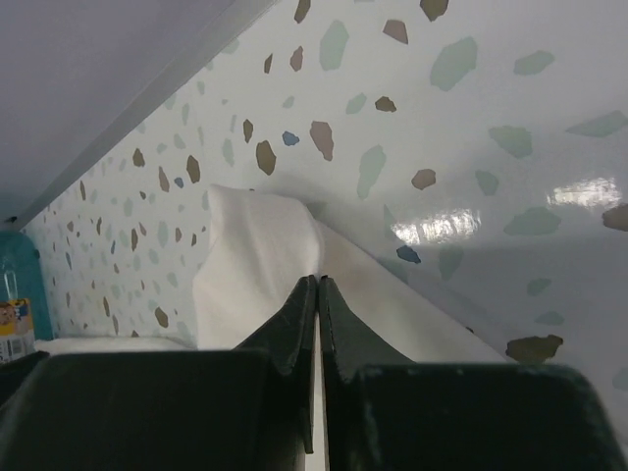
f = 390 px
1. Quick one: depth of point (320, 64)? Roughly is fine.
Around 18 cm
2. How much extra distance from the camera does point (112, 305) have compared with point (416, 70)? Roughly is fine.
Around 22 cm
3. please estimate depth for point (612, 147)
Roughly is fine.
Around 11 cm
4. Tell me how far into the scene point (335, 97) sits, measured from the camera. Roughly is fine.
Around 18 cm
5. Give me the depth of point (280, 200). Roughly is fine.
Around 19 cm
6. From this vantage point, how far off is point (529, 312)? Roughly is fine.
Around 13 cm
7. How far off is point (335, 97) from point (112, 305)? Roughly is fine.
Around 31 cm
